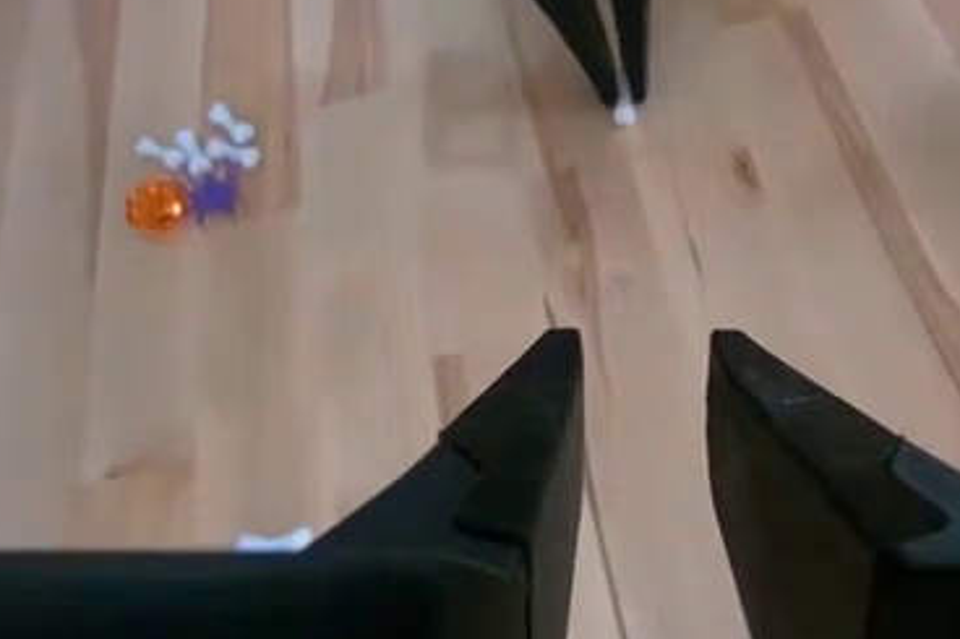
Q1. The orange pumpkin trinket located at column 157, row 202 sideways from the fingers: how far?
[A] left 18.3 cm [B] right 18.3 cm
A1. [A]

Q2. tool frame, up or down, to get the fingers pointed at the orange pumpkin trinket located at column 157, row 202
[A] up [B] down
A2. [B]

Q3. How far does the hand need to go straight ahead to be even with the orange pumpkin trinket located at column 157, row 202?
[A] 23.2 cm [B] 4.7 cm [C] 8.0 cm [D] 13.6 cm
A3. [A]

